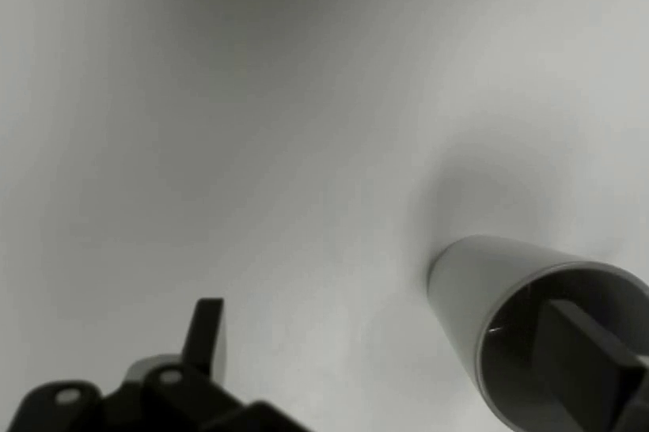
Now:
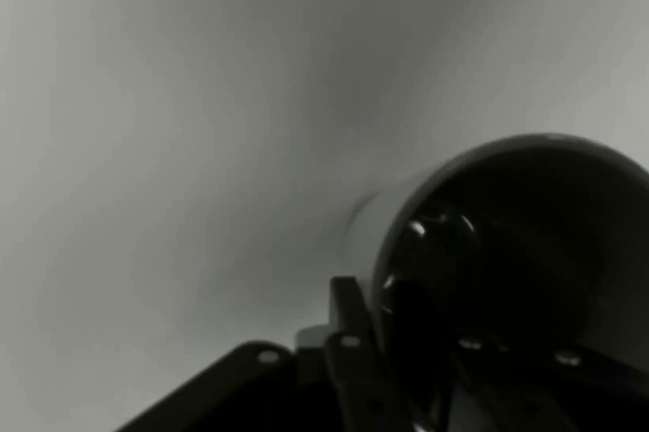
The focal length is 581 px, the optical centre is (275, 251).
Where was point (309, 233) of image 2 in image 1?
[378, 295]
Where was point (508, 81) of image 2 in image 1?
[488, 151]
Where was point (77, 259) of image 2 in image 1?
[228, 358]
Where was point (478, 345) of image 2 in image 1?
on the gripper
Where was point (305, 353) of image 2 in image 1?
on the gripper
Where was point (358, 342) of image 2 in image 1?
on the gripper
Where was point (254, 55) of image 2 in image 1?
[305, 190]
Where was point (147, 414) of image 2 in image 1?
on the gripper
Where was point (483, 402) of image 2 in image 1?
on the gripper
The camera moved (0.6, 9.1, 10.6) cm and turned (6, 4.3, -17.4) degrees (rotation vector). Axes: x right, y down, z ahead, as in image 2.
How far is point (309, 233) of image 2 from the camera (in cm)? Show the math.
Match in image 1: (378, 295)
Lens distortion: small
With the camera's turn undone = (378, 295) rotated by (-6, -4.3, 17.4) degrees = (308, 378)
Shift in y = 378 - 233 = 145 px
Pixels from centre = 378 - 251 = 127 px
Depth = (focal length × move down - pixels from centre × move ahead) / shift = (581 × 9.1 - 127 × 10.6) / 145 = (5287.1 - 1346.2) / 145 = 3940.9 / 145 = 27.2 cm
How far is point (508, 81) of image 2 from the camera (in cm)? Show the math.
Match in image 1: (488, 151)
Lens distortion: small
With the camera's turn undone = (488, 151) rotated by (-6, -4.3, 17.4) degrees = (449, 273)
Shift in y = 273 - 81 = 192 px
Pixels from centre = 273 - 251 = 22 px
Depth = (focal length × move down - pixels from centre × move ahead) / shift = (581 × 9.1 - 22 × 10.6) / 192 = (5287.1 - 233.2) / 192 = 5053.9 / 192 = 26.3 cm
